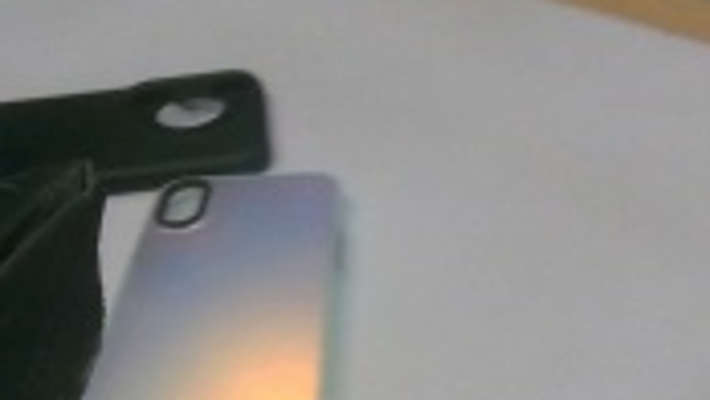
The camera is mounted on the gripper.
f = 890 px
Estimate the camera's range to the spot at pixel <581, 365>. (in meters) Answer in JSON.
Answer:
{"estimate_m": 0.28}
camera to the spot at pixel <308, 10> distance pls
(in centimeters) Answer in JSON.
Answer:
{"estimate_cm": 50}
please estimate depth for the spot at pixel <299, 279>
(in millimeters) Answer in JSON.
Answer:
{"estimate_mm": 311}
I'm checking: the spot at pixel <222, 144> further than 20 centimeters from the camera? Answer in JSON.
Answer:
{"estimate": true}
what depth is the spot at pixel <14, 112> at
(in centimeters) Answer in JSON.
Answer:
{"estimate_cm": 41}
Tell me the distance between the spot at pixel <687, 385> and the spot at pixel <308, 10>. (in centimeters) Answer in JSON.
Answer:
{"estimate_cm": 31}
